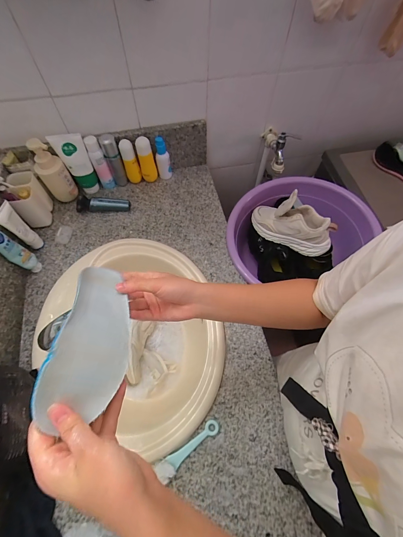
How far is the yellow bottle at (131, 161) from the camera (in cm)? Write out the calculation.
Opposite edges: (123, 138), (137, 183)
Physical size parallel to the image plane ≈ 14.7 cm
Apparent size = √((137 - 123)² + (183 - 138)²) = 47 px
Focal length ≈ 260 px
Distance from the camera = focal length × physical size / apparent size = 260 × 14.7 / 47 = 81.3 cm
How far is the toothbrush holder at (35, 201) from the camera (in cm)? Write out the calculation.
Opposite edges: (12, 173), (48, 226)
Physical size parallel to the image plane ≈ 18.6 cm
Apparent size = √((48 - 12)² + (226 - 173)²) = 64 px
Distance from the camera = focal length × physical size / apparent size = 260 × 18.6 / 64 = 75.6 cm
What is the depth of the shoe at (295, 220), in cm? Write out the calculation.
Opposite edges: (262, 206), (319, 256)
Physical size parallel to the image plane ≈ 22.0 cm
Apparent size = √((319 - 262)² + (256 - 206)²) = 76 px
Distance from the camera = focal length × physical size / apparent size = 260 × 22.0 / 76 = 75.3 cm
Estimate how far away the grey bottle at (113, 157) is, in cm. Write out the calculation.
Opposite edges: (105, 134), (122, 186)
Physical size parallel to the image plane ≈ 17.1 cm
Apparent size = √((122 - 105)² + (186 - 134)²) = 55 px
Distance from the camera = focal length × physical size / apparent size = 260 × 17.1 / 55 = 80.8 cm
